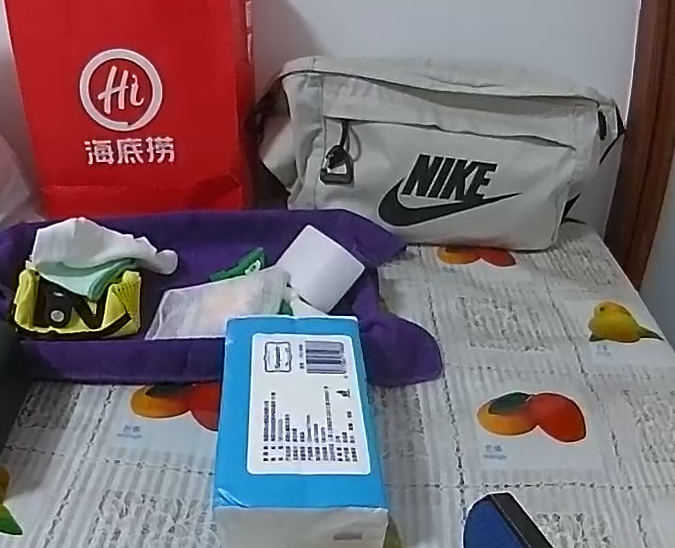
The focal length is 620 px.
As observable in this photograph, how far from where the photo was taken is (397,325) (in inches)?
17.75

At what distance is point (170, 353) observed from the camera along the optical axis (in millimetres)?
414

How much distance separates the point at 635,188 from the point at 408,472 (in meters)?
0.56

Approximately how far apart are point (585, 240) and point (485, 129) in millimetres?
194

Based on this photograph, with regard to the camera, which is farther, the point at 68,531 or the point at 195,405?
the point at 195,405

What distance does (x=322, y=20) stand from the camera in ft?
2.16

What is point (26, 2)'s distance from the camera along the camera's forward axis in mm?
506

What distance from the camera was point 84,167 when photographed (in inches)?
23.59

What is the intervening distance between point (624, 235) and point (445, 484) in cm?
54.9

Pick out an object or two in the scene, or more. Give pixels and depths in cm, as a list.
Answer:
- yellow-black pouch (80, 308): 46.4 cm
- white roll (326, 265): 47.6 cm
- blue tissue pack (296, 430): 32.5 cm
- purple towel (101, 357): 40.8 cm

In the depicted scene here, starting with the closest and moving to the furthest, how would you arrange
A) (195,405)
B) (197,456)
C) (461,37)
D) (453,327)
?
(197,456) < (195,405) < (453,327) < (461,37)

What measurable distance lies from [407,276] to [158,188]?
0.27 meters

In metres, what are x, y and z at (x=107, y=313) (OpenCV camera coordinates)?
(-0.178, 0.030, 0.455)

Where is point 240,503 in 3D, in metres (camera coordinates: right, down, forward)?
(-0.045, 0.112, 0.284)

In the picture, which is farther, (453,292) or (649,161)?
(649,161)

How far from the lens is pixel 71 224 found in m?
0.46

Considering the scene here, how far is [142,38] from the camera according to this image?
1.749 ft

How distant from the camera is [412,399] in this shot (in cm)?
43.6
